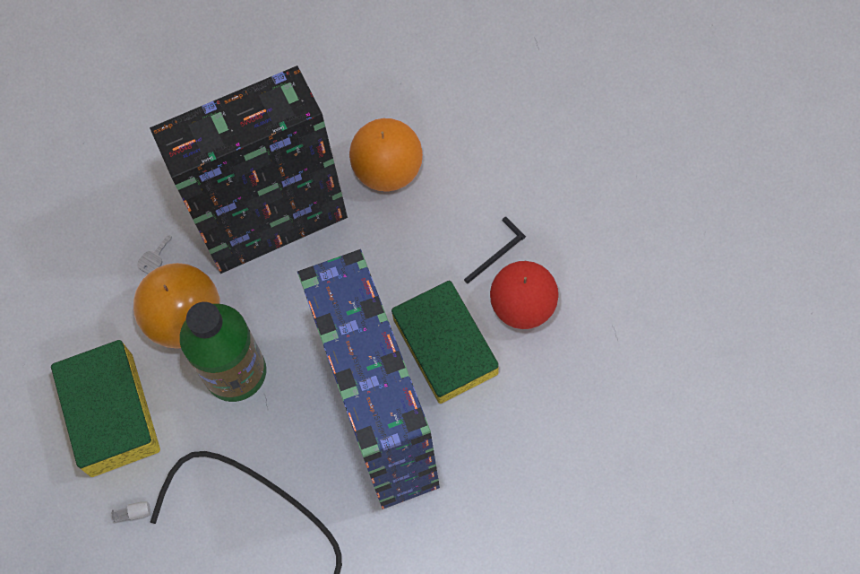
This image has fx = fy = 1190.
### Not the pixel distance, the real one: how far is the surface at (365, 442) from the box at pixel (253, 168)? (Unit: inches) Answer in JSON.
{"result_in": 11.4}

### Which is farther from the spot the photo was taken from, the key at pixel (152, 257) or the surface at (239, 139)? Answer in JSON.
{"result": "key at pixel (152, 257)"}

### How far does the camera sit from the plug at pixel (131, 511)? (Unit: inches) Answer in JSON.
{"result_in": 44.2}

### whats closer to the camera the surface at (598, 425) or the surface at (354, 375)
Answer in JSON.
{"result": "surface at (354, 375)"}

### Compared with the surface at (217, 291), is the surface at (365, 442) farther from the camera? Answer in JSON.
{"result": false}

